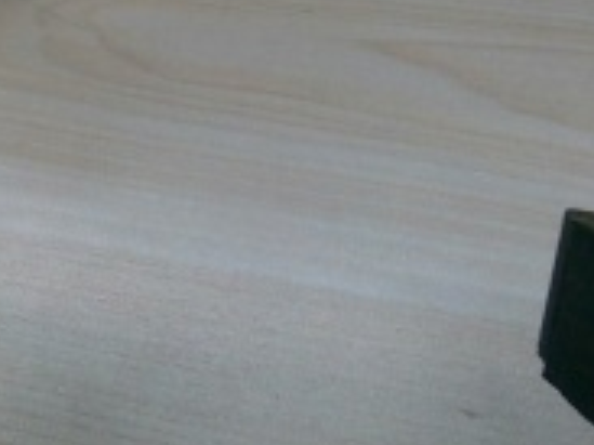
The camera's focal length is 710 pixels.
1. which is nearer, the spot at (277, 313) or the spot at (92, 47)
Going with the spot at (277, 313).
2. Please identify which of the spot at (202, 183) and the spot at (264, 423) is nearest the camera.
Pretty sure it's the spot at (264, 423).
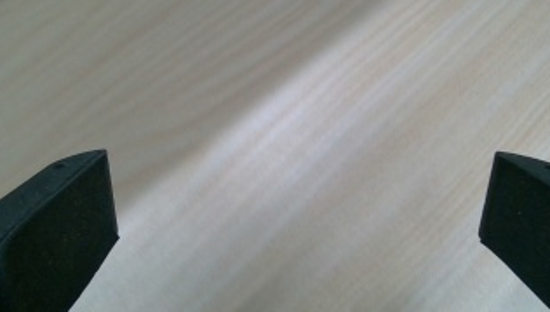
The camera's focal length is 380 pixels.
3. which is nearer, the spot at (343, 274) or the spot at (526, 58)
Going with the spot at (343, 274).
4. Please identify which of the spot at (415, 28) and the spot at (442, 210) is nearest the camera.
Pretty sure it's the spot at (442, 210).
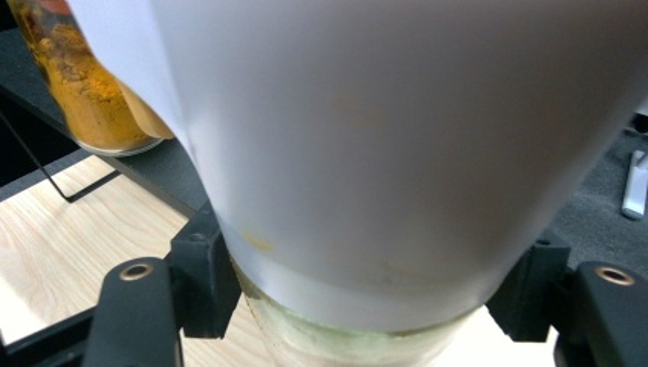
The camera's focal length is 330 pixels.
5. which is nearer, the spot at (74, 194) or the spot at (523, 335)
Going with the spot at (523, 335).
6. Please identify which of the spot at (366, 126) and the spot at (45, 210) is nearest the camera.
Pretty sure it's the spot at (366, 126).
